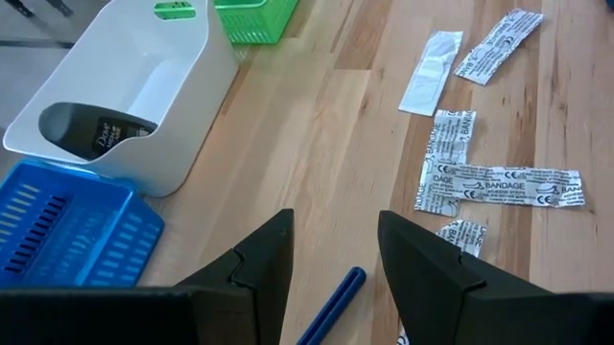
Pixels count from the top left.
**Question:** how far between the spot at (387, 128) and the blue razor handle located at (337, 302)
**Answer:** approximately 14.3 centimetres

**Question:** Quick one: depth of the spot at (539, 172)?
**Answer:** approximately 20.9 centimetres

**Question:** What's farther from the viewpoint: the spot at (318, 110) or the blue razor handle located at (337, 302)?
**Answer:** the spot at (318, 110)

